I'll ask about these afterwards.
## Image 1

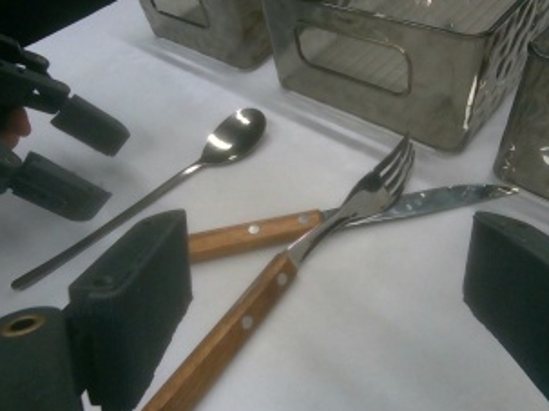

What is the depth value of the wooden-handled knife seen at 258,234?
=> 210 millimeters
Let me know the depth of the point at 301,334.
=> 183 millimeters
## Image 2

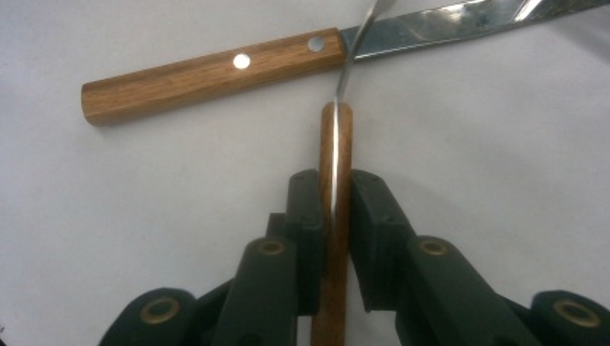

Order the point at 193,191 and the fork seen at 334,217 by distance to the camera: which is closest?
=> the fork seen at 334,217
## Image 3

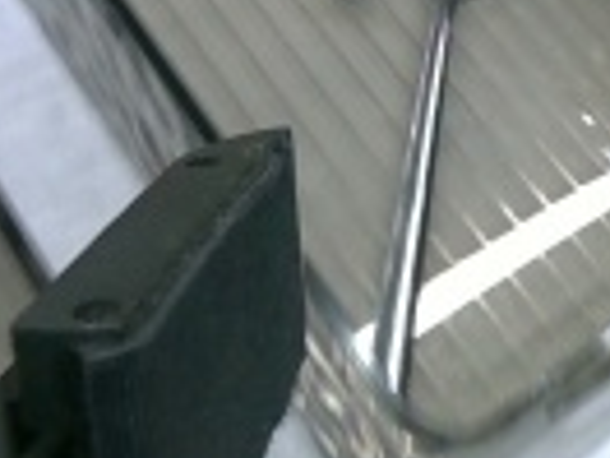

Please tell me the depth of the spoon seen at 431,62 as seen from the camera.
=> 276 millimeters
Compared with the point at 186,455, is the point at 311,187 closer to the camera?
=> nope
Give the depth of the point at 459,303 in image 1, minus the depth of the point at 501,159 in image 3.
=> -87 millimeters
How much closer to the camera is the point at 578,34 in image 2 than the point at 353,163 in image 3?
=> 139 millimeters
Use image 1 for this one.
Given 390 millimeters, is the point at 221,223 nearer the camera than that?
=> yep
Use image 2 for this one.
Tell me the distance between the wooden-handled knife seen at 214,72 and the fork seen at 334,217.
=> 69 millimeters
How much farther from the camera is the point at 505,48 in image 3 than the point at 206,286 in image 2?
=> 168 millimeters
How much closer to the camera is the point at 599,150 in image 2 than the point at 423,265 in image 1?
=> 79 millimeters
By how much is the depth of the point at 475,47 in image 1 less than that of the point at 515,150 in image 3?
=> 86 millimeters
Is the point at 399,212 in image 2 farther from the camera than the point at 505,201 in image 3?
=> nope
